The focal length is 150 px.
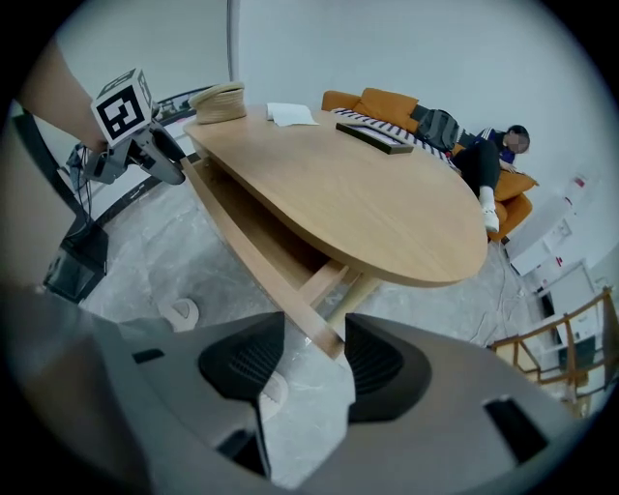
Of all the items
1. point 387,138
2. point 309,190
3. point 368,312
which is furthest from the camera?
point 368,312

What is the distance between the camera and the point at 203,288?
18.68 inches

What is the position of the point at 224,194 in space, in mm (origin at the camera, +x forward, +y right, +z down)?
(261, -182, -100)

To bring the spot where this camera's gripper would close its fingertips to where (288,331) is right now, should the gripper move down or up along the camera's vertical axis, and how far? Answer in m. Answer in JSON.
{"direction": "down", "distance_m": 0.238}

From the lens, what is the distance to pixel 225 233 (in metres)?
0.11

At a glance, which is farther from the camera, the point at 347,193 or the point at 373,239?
the point at 347,193

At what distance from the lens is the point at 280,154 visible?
6.98 inches

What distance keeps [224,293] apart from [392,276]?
56.9cm

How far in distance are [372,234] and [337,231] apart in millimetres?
29

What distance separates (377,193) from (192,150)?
150.0cm

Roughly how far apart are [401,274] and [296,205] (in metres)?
0.10

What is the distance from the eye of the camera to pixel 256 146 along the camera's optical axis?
0.19m

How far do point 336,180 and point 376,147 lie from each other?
173mm

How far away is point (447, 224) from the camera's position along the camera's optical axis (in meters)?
0.13

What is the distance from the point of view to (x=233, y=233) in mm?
111

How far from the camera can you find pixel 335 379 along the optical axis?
1.198ft

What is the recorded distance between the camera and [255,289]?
0.51 metres

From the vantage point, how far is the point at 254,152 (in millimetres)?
178

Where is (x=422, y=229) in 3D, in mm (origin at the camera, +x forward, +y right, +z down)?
(120, 103, -14)

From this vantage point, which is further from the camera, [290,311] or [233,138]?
[233,138]

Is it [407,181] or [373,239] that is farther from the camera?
[407,181]

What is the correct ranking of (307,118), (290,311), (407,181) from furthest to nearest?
(307,118) → (407,181) → (290,311)

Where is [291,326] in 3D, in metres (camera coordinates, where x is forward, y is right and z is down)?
(0.451, -0.077, 0.278)

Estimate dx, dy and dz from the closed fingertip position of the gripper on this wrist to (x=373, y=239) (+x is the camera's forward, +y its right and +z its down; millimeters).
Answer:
(1, 53, -57)

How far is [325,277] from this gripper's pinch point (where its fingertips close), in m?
0.03

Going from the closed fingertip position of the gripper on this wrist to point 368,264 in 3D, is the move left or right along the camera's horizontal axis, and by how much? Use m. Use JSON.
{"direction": "right", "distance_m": 0.044}
